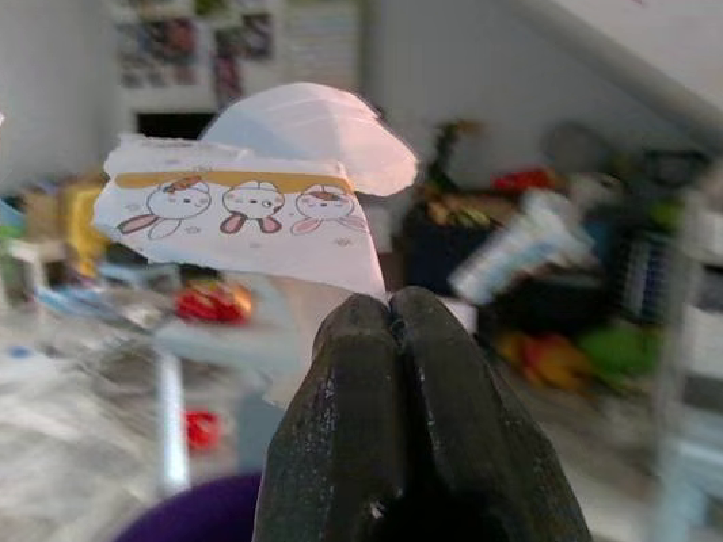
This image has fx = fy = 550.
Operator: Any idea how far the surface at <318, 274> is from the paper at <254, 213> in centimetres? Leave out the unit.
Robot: 2.7
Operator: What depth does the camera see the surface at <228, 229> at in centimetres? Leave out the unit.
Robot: 12.6
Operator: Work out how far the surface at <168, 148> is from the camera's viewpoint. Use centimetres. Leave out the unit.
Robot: 14.9
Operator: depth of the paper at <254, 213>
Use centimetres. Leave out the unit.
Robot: 13.0
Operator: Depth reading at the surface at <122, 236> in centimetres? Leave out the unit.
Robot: 12.7
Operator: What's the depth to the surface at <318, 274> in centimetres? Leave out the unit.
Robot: 11.4
